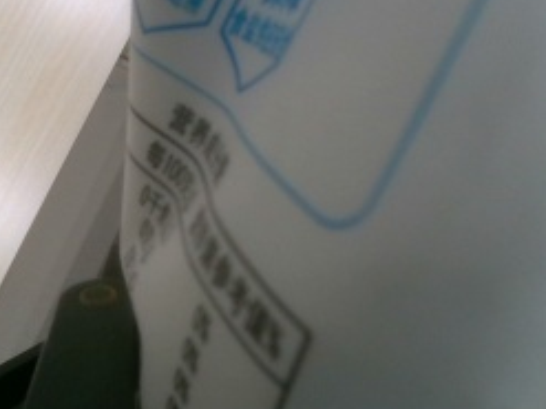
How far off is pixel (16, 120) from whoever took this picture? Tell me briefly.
Estimated at 31.5 cm.
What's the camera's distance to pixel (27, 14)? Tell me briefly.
26.0 cm or so.
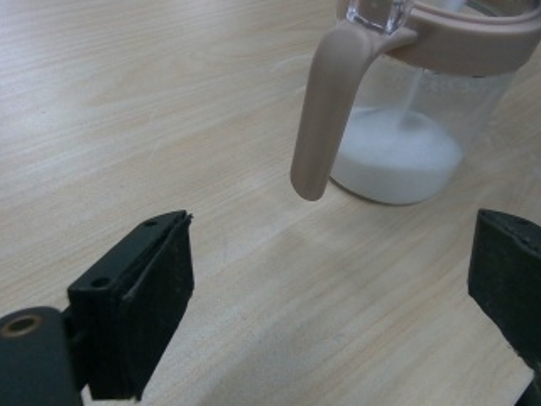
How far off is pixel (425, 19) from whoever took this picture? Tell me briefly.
Estimated at 11.2 cm.
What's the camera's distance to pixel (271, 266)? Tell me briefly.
16.2 cm or so.
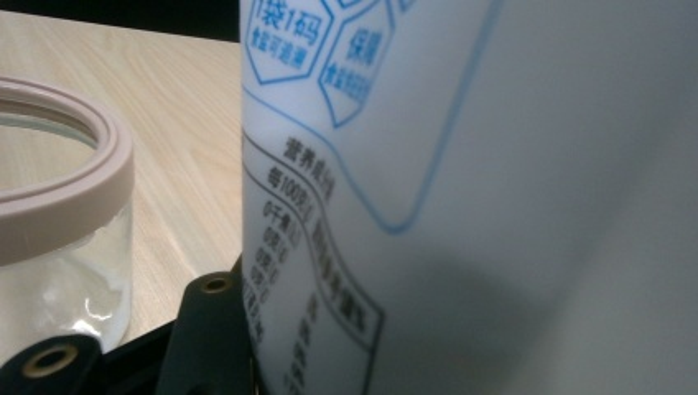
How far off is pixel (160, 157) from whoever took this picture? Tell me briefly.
Estimated at 26.8 cm.
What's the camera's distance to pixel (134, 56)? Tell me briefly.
38.5 cm or so.
